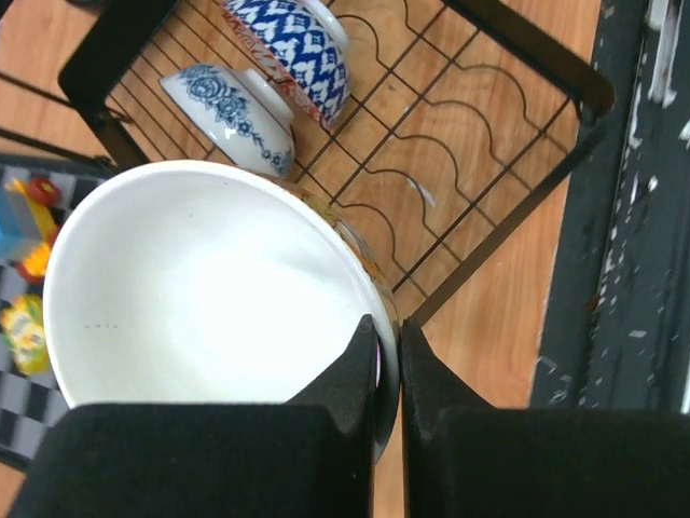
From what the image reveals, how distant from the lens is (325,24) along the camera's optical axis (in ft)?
1.099

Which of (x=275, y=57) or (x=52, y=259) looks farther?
(x=275, y=57)

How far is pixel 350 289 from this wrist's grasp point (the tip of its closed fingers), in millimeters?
18

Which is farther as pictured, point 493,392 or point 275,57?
point 493,392

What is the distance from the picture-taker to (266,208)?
15.1 centimetres

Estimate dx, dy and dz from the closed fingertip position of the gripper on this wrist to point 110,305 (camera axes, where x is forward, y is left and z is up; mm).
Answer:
(20, 95, 4)

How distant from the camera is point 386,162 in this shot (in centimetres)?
38.0

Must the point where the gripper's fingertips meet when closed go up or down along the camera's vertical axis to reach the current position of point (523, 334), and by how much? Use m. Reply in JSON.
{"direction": "down", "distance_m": 0.035}

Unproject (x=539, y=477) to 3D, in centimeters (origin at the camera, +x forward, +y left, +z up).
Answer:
(2.9, -1.3, -1.5)

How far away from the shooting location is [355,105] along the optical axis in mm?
389

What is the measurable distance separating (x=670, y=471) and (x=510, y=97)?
1.165ft

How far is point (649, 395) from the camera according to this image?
0.949 ft

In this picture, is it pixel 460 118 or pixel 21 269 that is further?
pixel 21 269

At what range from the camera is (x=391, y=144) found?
378 millimetres

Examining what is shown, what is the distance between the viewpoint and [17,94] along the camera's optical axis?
603 mm

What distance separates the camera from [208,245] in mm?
170

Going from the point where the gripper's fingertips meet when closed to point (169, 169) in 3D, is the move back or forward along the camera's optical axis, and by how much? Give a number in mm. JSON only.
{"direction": "back", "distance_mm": 21}

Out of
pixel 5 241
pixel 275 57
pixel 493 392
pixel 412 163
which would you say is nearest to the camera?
pixel 275 57

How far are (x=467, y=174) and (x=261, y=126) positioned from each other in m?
0.155

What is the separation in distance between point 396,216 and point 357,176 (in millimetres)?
48

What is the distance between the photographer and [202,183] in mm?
137

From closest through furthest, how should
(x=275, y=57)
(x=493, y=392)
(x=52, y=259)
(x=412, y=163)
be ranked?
(x=52, y=259)
(x=275, y=57)
(x=493, y=392)
(x=412, y=163)

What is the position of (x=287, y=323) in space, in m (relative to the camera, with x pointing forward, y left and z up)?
(0.177, 0.021, -0.024)

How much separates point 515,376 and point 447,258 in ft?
0.326

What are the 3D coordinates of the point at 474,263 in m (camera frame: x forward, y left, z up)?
(0.316, -0.091, -0.003)

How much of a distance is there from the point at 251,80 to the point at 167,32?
0.671 feet

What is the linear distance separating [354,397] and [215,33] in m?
0.494
